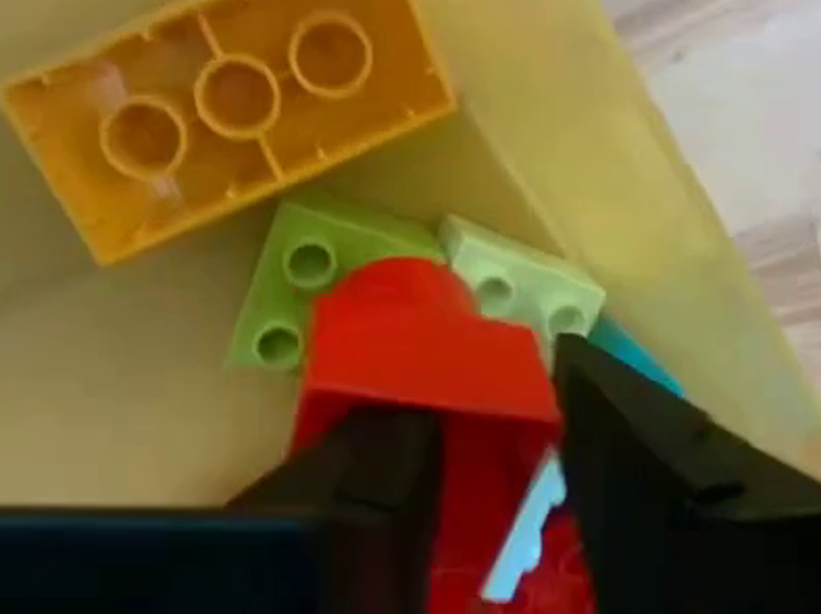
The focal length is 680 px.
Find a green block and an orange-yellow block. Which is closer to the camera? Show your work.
Green block: pixel (536, 292), depth ~ 13.2 cm
Orange-yellow block: pixel (276, 73), depth ~ 10.9 cm
Compare the depths: 10.9 < 13.2
Closer: orange-yellow block
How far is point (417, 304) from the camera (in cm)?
9.9
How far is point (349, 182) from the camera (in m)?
0.139
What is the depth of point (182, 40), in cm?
10.6
